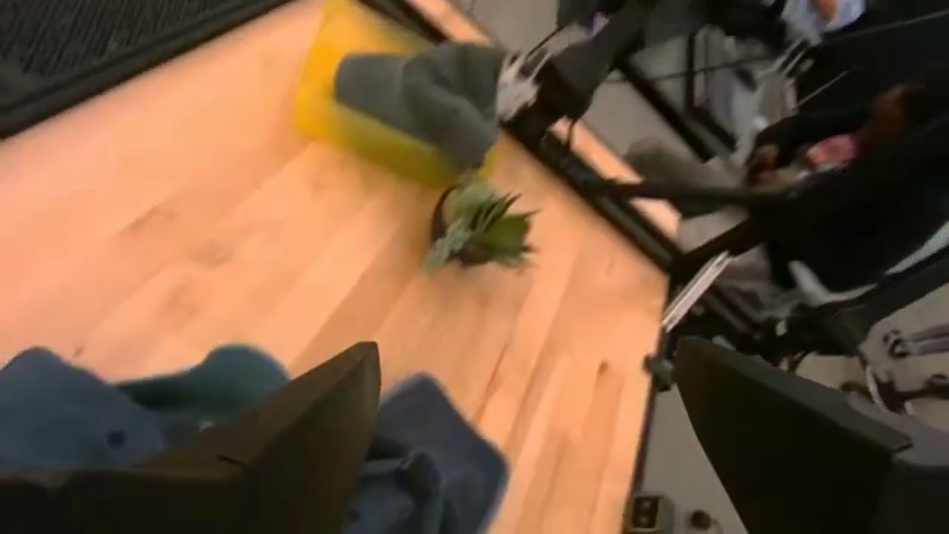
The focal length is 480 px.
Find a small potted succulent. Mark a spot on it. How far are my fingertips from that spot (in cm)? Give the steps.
Where the fingertips would meet: at (522, 356), depth ~ 11.0 cm
Small potted succulent: at (479, 235), depth ~ 53.0 cm
Forward = object depth - fingertip depth = 53.0 - 11.0 = 42.0 cm
Right of the fingertips ~ -0.9 cm
Down from the fingertips ~ -6.0 cm
Total distance = sqrt(forward**2 + right**2 + down**2) = sqrt(42.0**2 + (-0.9)**2 + (-6.0)**2) = 42.4 cm
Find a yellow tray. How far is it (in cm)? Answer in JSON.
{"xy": [358, 30], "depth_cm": 62.2}
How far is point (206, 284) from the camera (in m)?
0.43
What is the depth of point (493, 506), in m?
0.45
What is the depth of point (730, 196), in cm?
70.9
